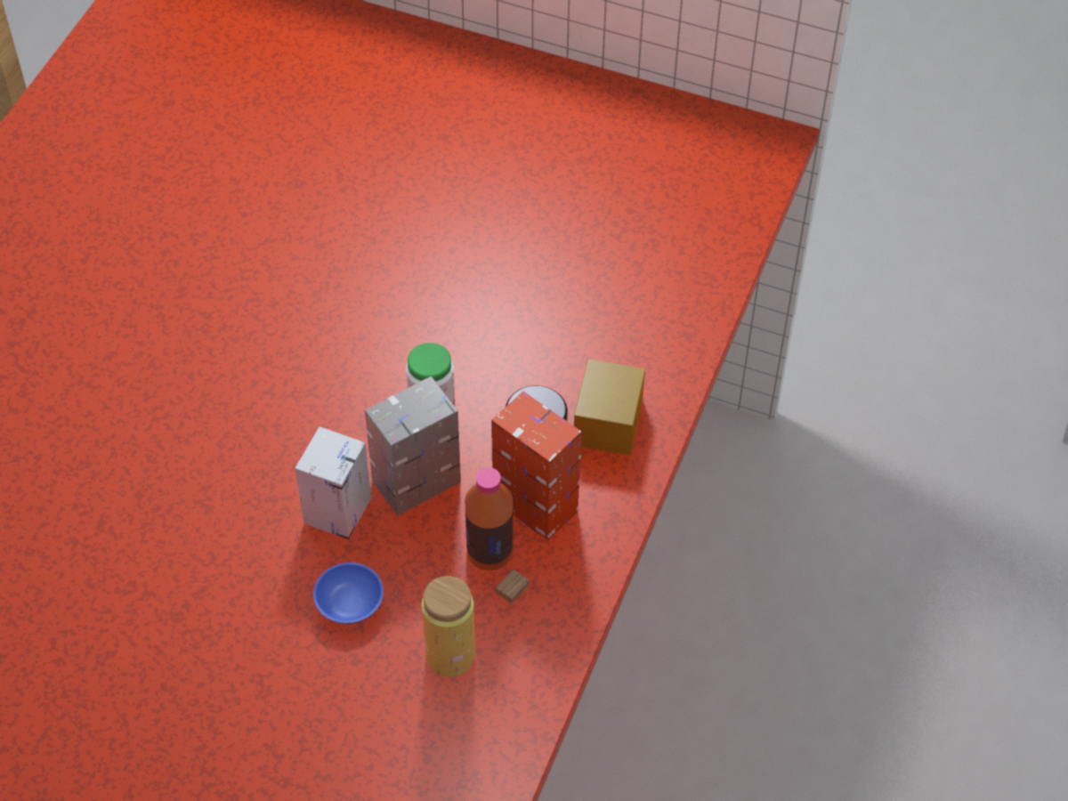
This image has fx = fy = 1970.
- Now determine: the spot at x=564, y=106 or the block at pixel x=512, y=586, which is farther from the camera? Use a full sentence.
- Of the spot at x=564, y=106 and the block at pixel x=512, y=586, the more remote from the camera is the spot at x=564, y=106.
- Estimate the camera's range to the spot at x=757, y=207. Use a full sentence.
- Seen from the camera, the spot at x=757, y=207 lies at a depth of 9.5 feet.
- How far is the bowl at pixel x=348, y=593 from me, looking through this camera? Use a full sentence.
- Relative to the camera, the bowl at pixel x=348, y=593 sits at a depth of 8.2 feet.
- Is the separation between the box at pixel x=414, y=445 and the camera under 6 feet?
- no
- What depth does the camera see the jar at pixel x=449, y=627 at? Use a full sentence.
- The distance from the camera to the jar at pixel x=449, y=627 is 7.7 feet.
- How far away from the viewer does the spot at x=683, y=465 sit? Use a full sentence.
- The z-distance from the camera to the spot at x=683, y=465 is 11.7 feet.
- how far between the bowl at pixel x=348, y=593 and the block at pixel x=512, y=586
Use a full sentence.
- Between the bowl at pixel x=348, y=593 and the block at pixel x=512, y=586, the distance is 0.7 feet.
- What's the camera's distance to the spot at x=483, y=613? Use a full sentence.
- Judging by eye, the spot at x=483, y=613 is 8.2 feet from the camera.
